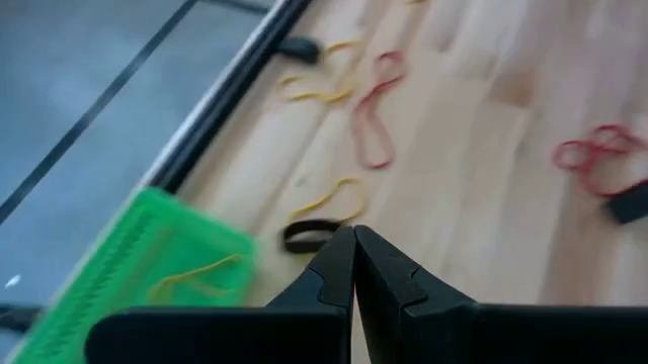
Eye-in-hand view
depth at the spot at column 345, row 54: 37 centimeters
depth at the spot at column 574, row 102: 31 centimeters
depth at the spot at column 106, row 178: 140 centimeters
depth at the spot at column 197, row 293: 27 centimeters
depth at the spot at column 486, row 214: 27 centimeters
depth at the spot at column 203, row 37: 171 centimeters
